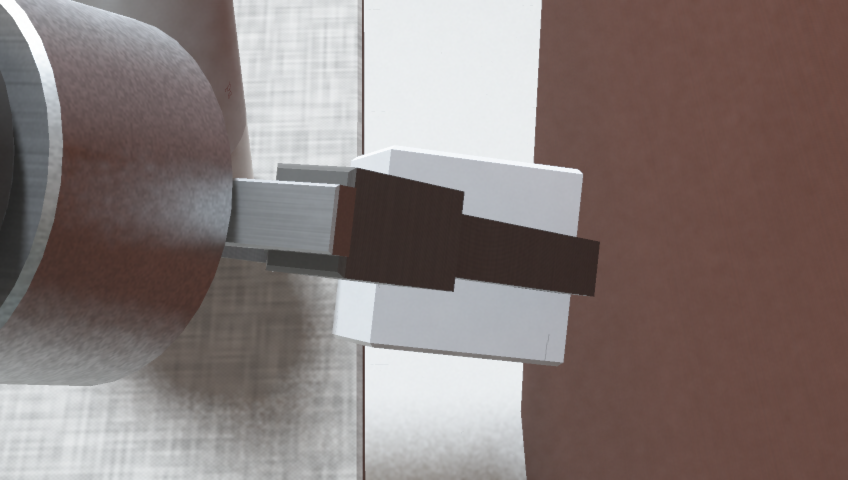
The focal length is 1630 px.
**depth from camera for the spot at pixel column 191, row 29
(Unit: centimetres) Digits only.**
54.9

**Next, the distance between the spot at pixel column 191, row 29 and the spot at pixel column 770, row 382. (Unit: centimetres) Digits only.**
23.2

**What's the z-distance of the spot at pixel column 245, row 255 from the camera? (Unit: centimetres) Digits only.**
41.1

**Can you tell if the spot at pixel column 499, row 452 is closer to the camera than the spot at pixel column 245, row 327?**
Nope.

**how far apart the spot at pixel column 245, row 255 and the spot at pixel column 499, row 452
(Unit: centimetres) Digits only.**
101.2

